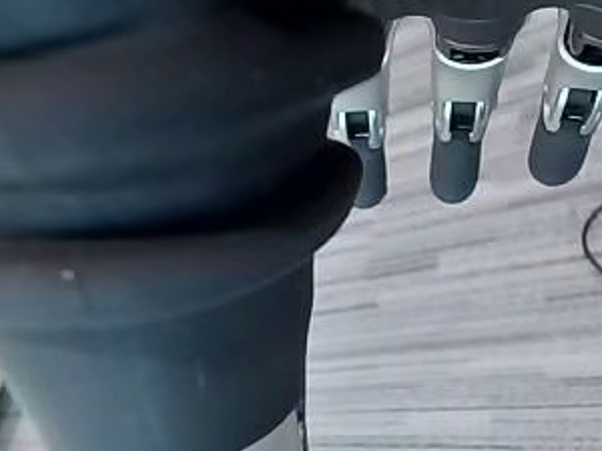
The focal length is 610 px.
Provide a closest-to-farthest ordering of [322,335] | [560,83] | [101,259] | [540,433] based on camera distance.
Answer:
[101,259]
[560,83]
[540,433]
[322,335]

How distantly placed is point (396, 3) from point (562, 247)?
28.25 inches

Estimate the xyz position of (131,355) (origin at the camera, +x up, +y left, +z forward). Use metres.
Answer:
(-0.013, 0.017, 0.063)

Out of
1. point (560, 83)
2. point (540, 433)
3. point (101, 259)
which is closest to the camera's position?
point (101, 259)

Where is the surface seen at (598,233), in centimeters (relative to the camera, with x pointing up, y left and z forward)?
(-0.9, -35.9, 70.7)

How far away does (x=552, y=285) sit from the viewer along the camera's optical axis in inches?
27.61

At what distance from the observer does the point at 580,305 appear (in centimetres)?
66.9

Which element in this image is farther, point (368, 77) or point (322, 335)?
point (322, 335)

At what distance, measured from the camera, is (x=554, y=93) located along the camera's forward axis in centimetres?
14.6

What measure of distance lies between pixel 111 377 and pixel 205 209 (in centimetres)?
2.1

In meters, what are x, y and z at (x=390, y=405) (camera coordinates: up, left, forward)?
(-0.232, -0.114, 0.752)

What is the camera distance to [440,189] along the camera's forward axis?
0.665 feet

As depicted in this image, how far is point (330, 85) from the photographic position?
0.064 metres

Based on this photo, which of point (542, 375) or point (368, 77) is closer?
point (368, 77)

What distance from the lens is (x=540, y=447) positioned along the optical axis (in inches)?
24.02

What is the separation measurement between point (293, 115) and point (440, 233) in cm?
81.6

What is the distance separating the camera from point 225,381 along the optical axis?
0.067 meters

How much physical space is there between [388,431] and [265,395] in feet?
2.345

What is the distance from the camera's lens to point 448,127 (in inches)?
6.65

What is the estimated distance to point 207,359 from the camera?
0.065 m

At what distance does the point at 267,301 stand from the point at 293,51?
2.6 centimetres

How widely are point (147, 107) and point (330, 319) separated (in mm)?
861
